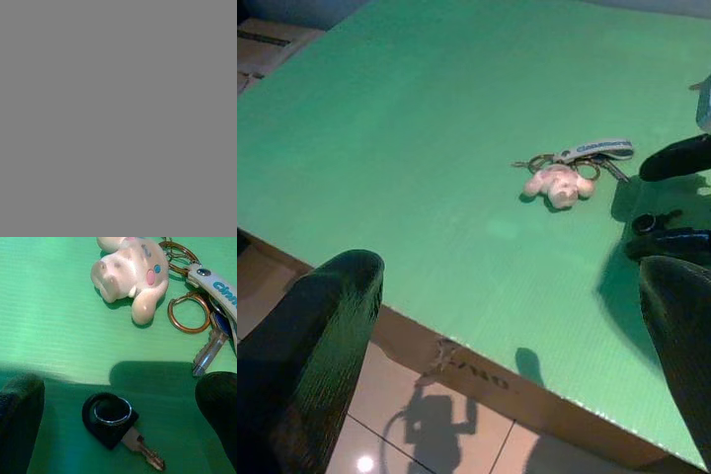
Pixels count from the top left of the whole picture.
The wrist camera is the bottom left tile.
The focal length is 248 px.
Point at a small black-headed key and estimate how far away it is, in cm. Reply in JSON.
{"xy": [110, 416], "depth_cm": 10.5}
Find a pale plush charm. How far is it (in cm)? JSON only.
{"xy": [126, 266], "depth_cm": 11.5}
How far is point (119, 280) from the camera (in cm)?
11.4
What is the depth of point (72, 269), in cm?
13.8
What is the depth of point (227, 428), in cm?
8.2
